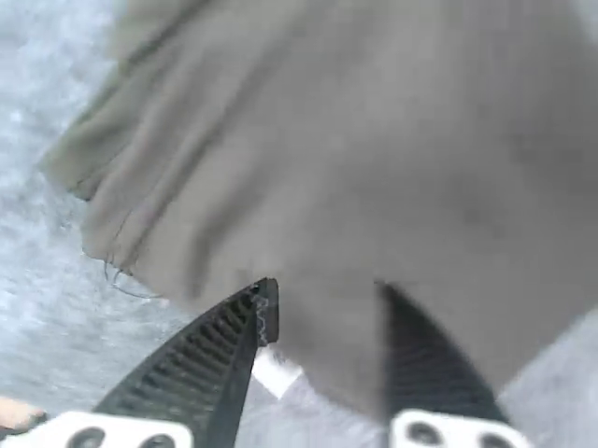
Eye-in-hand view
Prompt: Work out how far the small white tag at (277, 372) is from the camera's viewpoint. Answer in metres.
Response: approximately 0.207 metres

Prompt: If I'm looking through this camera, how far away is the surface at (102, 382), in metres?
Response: approximately 0.215 metres

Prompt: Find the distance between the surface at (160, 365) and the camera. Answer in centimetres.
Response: approximately 9.2 centimetres

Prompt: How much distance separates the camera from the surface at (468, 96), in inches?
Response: approximately 6.2 inches

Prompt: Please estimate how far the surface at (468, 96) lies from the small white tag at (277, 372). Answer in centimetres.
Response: approximately 14.9 centimetres

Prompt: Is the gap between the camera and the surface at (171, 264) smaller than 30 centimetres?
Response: yes

